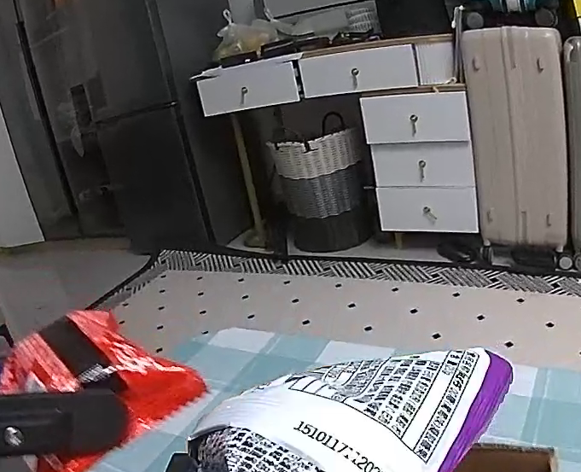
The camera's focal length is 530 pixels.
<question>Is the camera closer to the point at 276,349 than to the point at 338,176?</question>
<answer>Yes</answer>
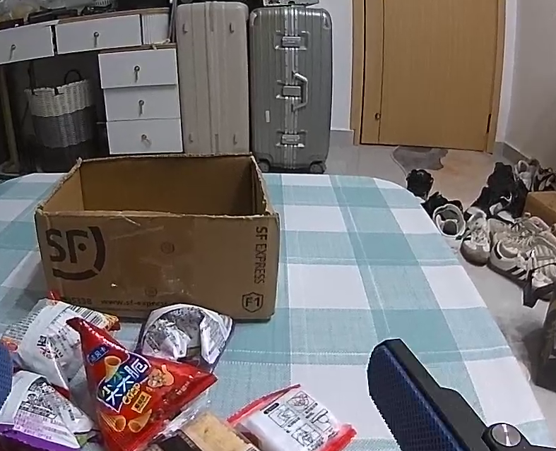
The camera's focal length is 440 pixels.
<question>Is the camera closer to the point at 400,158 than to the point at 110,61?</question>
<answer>No</answer>
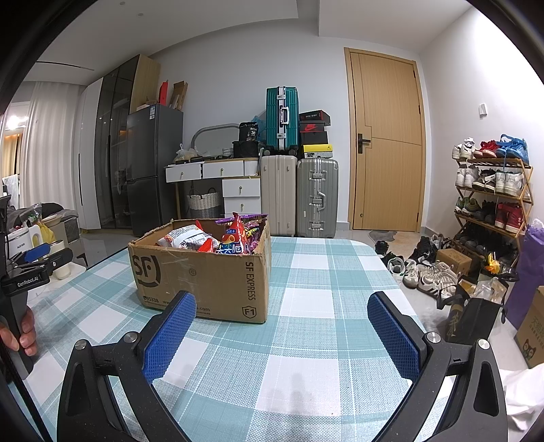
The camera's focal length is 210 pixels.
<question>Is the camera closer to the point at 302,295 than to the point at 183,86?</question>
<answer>Yes</answer>
